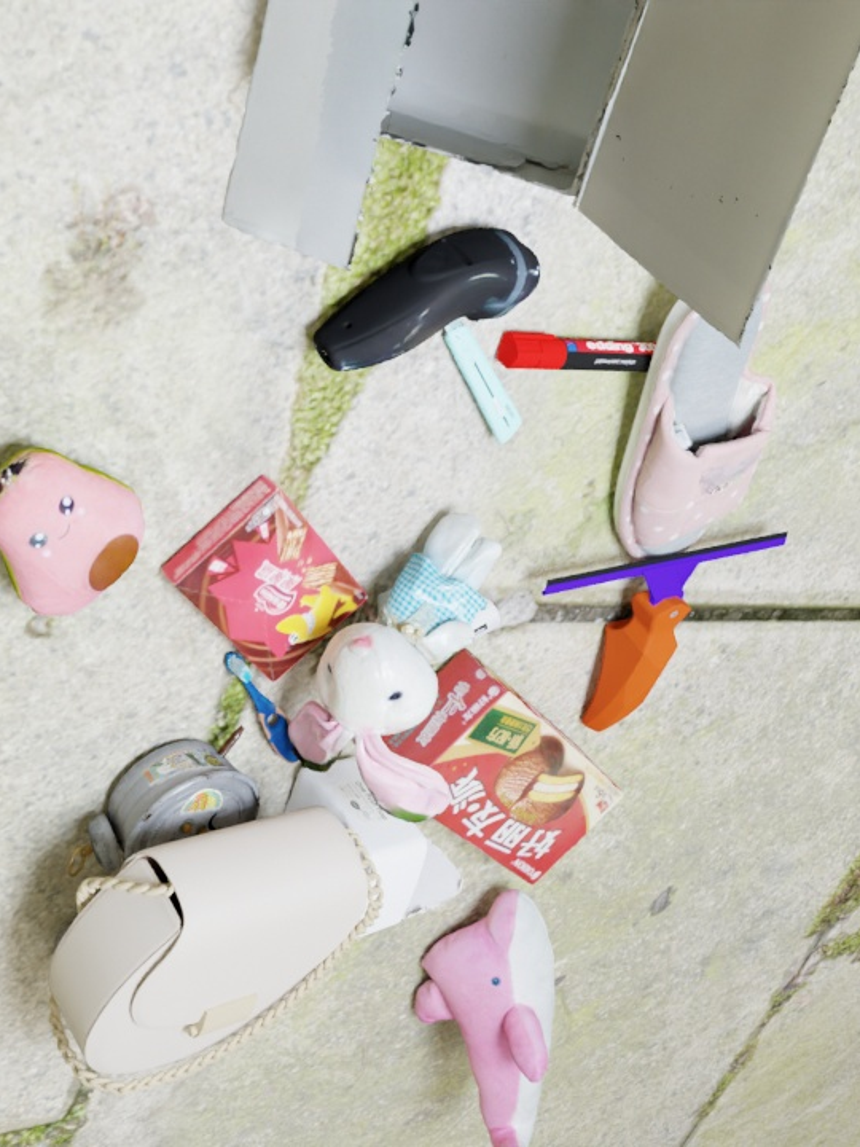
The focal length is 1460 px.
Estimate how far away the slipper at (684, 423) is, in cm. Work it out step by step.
Opposite edges: (760, 296), (683, 548)
Physical size parallel to the image plane ~ 18.6 cm
Apparent size = sqrt((760 - 683)**2 + (548 - 296)**2) = 264 px
Distance = focal length * physical size / apparent size = 1460 * 18.6 / 264 = 102.9 cm
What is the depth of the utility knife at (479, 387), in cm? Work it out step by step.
Opposite edges: (452, 321), (512, 438)
Physical size parallel to the image plane ~ 8.4 cm
Apparent size = sqrt((512 - 452)**2 + (438 - 321)**2) = 131 px
Distance = focal length * physical size / apparent size = 1460 * 8.4 / 131 = 93.6 cm
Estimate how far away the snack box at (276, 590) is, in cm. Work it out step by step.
Opposite edges: (208, 521), (317, 643)
Physical size parallel to the image plane ~ 10.6 cm
Apparent size = sqrt((317 - 208)**2 + (643 - 521)**2) = 164 px
Distance = focal length * physical size / apparent size = 1460 * 10.6 / 164 = 94.4 cm
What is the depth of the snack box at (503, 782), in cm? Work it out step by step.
Opposite edges: (437, 675), (602, 817)
Physical size parallel to the image plane ~ 17.3 cm
Apparent size = sqrt((602 - 437)**2 + (817 - 675)**2) = 218 px
Distance = focal length * physical size / apparent size = 1460 * 17.3 / 218 = 115.9 cm
